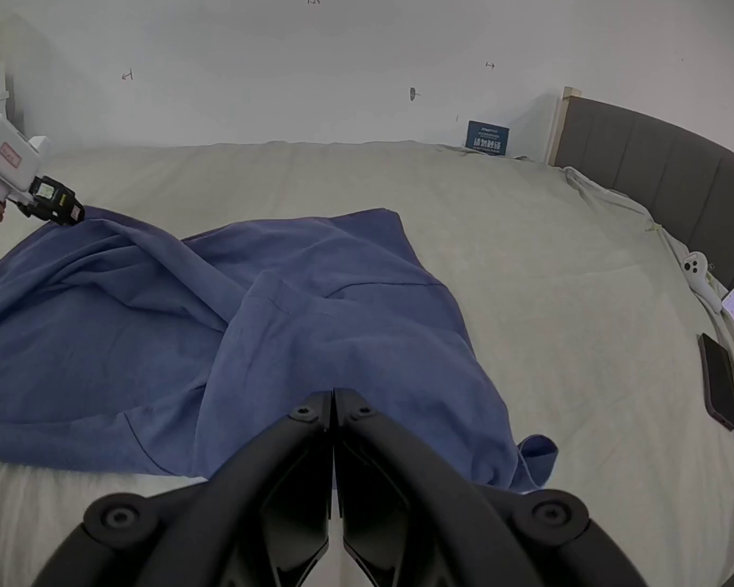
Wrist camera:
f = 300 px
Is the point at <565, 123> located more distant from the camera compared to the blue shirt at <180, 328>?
yes
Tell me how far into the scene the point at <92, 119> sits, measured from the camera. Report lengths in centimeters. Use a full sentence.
From the lens, the point at <92, 119> is about 64.3 centimeters away.
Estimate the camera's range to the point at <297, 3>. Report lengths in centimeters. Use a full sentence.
From the lens, the point at <297, 3> is about 59.2 centimeters away.
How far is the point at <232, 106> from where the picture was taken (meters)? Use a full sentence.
The estimated depth of the point at <232, 106> from the camera is 0.758 meters.
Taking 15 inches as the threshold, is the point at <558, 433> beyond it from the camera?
no
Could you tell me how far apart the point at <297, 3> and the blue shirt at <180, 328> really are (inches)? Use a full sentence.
Measured in 3D, the distance from the point at <297, 3> to the blue shirt at <180, 328> is 37.6 inches.
